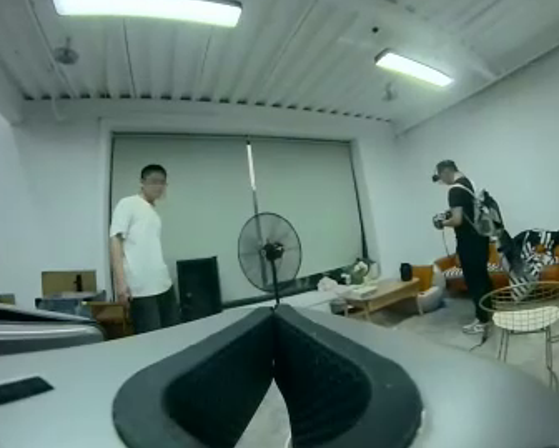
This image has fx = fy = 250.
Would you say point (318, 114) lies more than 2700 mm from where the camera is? Yes
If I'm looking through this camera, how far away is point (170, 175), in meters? 2.797 m
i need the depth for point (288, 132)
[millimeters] 3247 mm
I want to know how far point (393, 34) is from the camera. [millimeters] 1873 mm
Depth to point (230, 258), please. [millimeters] 2998 mm
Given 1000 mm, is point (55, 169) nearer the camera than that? No
